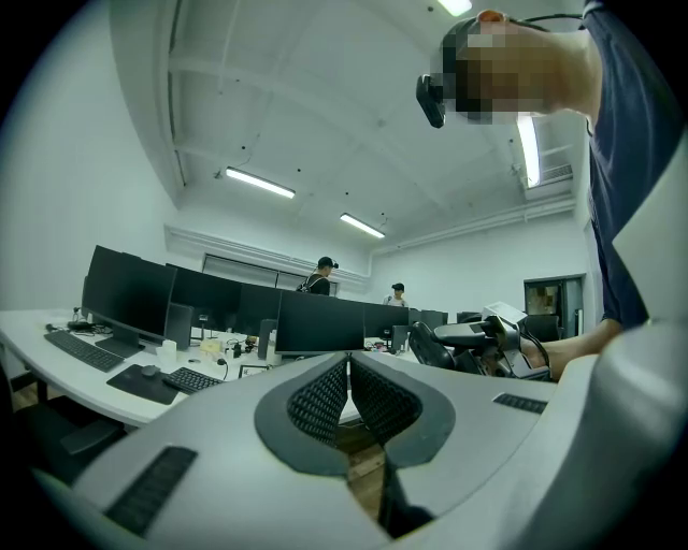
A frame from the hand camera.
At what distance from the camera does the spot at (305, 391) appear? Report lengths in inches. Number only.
2.6

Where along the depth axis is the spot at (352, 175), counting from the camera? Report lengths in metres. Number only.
2.807

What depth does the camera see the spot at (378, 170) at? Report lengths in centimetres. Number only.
261.1

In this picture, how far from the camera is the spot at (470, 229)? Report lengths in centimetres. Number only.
287.2

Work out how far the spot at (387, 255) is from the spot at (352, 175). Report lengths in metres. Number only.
2.662

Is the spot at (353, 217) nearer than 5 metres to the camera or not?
Yep

